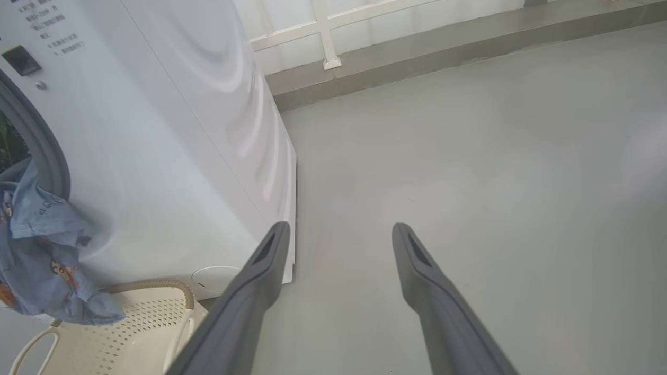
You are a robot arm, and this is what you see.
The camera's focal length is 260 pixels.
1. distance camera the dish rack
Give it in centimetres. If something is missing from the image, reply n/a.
n/a
2. Depth estimate for the spot at pixel [335, 118], please. Give it in centimetres.
97.3
3. Find the light blue clothes. Give the pixel, then the depth in centimetres. If something is missing from the image, reply n/a.
[42, 251], 34.5cm
4. Which of the spot at pixel [463, 237] and the spot at pixel [528, 139] is at the greater distance from the camera?
spot at pixel [528, 139]
